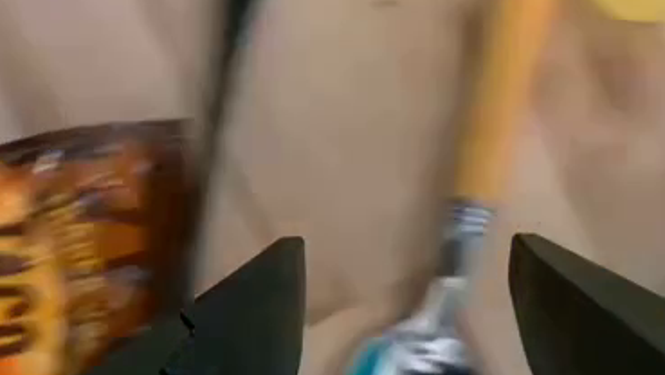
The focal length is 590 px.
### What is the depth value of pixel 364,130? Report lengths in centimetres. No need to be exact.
17cm

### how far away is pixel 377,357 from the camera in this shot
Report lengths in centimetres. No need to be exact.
16cm

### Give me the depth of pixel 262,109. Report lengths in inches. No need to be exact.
7in

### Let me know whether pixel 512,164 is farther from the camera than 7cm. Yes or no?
yes

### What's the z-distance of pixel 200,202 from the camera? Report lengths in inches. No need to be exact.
6in

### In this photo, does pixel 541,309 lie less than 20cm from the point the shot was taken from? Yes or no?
yes

